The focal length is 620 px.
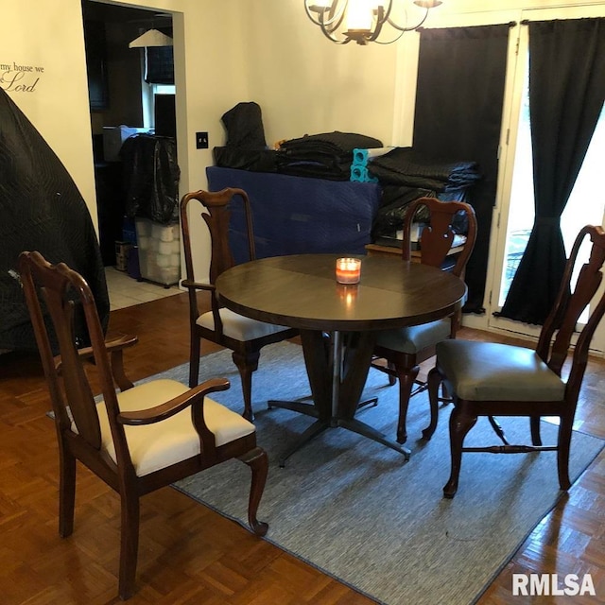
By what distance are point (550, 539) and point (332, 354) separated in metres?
1.04

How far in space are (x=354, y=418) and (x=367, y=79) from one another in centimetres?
247

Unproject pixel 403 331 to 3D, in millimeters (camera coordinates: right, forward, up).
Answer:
(420, 2564, -120)

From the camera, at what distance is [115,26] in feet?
19.6

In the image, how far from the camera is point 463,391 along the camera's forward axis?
2.15 metres

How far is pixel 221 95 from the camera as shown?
4707 mm

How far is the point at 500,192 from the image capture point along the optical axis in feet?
12.4

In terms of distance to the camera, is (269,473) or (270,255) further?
(270,255)

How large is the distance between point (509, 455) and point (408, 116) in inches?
93.1

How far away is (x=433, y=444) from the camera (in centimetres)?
264

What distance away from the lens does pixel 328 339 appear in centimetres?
274

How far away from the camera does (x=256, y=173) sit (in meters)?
4.39

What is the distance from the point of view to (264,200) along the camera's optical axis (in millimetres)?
4379

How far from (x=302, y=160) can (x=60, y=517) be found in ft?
8.98

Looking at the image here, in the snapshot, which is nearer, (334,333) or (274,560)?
(274,560)

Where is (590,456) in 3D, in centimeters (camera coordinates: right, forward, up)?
(120, 256, -64)

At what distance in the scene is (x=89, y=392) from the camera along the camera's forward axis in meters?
1.67

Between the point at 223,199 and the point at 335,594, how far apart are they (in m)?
1.82

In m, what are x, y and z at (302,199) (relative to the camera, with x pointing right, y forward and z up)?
(0.00, 4.14, 0.69)

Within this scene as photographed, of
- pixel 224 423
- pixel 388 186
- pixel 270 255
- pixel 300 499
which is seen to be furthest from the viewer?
pixel 270 255

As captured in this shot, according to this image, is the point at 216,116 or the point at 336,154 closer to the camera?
the point at 336,154

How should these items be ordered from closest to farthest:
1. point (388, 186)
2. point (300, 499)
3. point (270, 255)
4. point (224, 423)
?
point (224, 423)
point (300, 499)
point (388, 186)
point (270, 255)

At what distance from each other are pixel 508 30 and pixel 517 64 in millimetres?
194
